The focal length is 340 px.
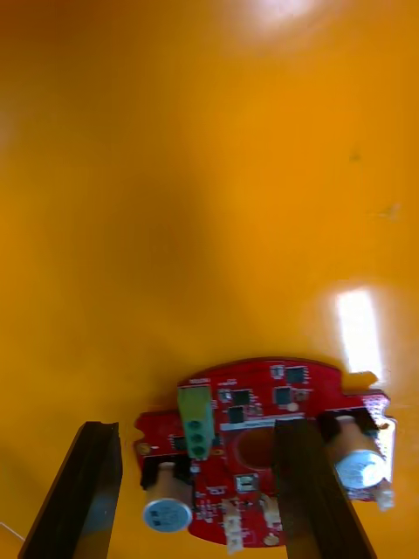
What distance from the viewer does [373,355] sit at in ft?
0.360

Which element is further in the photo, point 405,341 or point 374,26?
point 405,341

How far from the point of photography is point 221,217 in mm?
88

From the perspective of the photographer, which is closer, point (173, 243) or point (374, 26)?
point (374, 26)

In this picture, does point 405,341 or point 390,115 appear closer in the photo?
point 390,115

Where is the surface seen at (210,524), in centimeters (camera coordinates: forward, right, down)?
(13.3, 0.4, 10.0)

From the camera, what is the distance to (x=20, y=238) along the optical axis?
0.297 ft

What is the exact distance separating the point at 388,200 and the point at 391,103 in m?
0.023

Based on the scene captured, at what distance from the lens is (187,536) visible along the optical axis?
0.544ft

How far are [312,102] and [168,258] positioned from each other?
0.166 ft

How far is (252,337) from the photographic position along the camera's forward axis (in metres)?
0.106

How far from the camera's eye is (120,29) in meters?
0.069

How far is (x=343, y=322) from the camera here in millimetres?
103

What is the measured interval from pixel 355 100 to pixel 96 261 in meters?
0.074

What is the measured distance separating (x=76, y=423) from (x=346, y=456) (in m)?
0.092

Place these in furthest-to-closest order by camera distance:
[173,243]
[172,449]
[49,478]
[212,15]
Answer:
[49,478] > [172,449] > [173,243] > [212,15]

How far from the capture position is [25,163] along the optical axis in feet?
0.266

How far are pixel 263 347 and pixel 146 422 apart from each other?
0.048 meters

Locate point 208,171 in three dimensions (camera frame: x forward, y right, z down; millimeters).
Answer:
(82, 2, -24)

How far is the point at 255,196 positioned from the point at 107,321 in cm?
5.6

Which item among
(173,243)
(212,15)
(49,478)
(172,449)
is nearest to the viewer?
(212,15)

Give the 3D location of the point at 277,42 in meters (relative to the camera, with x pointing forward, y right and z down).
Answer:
(0.070, 0.016, -0.047)

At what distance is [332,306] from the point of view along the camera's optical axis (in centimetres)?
10.1
